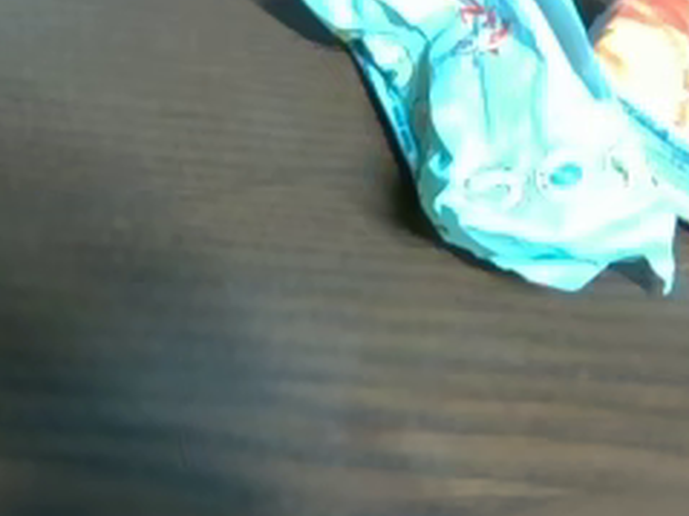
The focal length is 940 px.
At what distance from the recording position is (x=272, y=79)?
0.247 m

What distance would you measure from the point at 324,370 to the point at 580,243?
66 millimetres

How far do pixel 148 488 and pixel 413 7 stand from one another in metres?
0.130

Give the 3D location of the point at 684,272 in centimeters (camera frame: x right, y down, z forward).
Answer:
(8.6, 0.4, 26.0)

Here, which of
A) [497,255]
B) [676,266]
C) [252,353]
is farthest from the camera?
[676,266]

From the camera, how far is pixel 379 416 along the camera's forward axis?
0.210 m

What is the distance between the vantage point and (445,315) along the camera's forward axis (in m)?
0.229

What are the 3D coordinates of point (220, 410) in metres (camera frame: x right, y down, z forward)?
(-0.027, 0.032, 0.197)

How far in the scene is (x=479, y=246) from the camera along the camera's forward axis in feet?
0.745

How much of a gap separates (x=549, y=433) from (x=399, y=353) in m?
0.038

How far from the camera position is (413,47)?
23.4 cm

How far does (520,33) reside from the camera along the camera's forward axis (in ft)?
0.725

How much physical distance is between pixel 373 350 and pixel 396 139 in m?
0.061

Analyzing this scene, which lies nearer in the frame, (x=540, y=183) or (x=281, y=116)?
(x=540, y=183)

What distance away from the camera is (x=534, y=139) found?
0.711ft

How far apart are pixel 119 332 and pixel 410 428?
2.64 inches

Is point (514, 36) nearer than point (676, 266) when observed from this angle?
Yes

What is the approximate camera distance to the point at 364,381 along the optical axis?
0.213 meters

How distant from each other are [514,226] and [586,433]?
1.98 inches

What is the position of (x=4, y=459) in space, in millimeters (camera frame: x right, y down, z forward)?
(-67, 40, 177)

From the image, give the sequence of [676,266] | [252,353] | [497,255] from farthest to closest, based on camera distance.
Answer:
[676,266], [497,255], [252,353]

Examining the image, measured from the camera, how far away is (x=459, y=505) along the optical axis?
0.206 metres
